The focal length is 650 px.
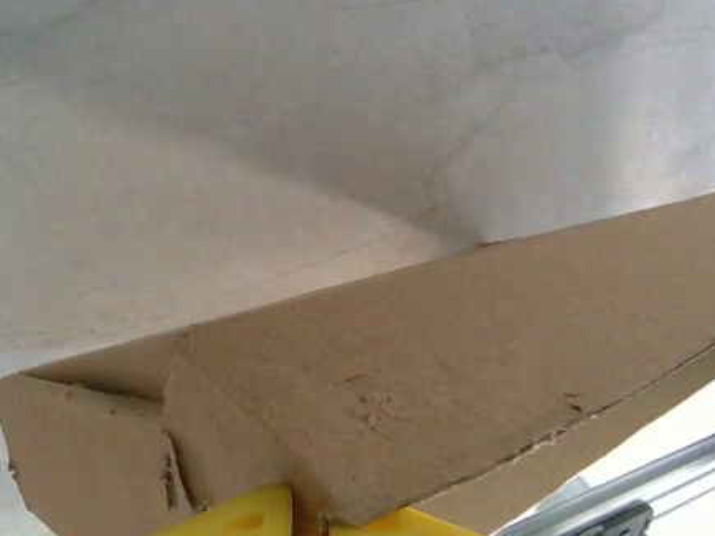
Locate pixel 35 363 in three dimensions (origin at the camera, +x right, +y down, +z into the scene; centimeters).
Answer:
(-14.0, 4.2, 27.0)

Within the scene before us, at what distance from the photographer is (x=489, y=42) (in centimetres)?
35.1

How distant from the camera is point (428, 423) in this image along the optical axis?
0.101 meters

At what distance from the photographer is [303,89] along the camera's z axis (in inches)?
11.78

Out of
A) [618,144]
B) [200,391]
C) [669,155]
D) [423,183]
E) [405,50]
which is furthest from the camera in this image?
[669,155]

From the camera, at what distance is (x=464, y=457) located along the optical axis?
0.314 ft

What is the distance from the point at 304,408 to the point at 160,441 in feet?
0.122

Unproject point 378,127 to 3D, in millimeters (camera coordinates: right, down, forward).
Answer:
(10, -71, 330)

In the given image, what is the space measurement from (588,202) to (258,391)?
1.281 feet

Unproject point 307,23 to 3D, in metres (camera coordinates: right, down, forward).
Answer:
(-0.022, -0.109, 0.289)

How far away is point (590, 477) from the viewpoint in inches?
23.39

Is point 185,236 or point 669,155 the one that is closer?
point 185,236

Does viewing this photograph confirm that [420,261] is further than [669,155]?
No

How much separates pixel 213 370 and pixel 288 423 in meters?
0.017

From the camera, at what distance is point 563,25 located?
377 mm

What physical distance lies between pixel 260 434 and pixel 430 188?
28.3 cm

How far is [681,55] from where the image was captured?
44.6 cm

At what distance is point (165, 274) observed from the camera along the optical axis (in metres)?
0.291

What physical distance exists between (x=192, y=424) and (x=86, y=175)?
0.597 feet

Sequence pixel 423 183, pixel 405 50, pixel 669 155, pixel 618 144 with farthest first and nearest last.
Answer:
pixel 669 155
pixel 618 144
pixel 423 183
pixel 405 50

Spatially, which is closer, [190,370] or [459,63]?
[190,370]

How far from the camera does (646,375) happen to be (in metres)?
0.130

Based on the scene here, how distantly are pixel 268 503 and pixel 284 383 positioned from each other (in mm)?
24
